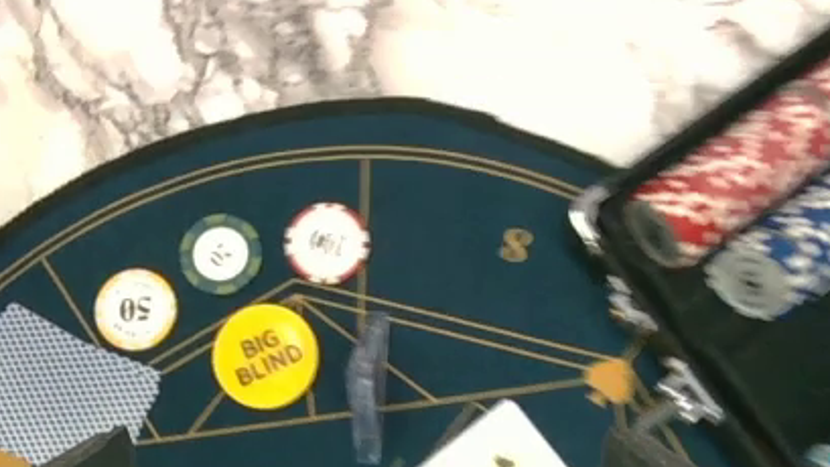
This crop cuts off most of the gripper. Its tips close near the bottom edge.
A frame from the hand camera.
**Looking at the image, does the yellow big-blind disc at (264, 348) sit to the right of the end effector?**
no

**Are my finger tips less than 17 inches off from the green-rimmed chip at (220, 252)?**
yes

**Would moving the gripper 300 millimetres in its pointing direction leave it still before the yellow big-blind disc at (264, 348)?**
no

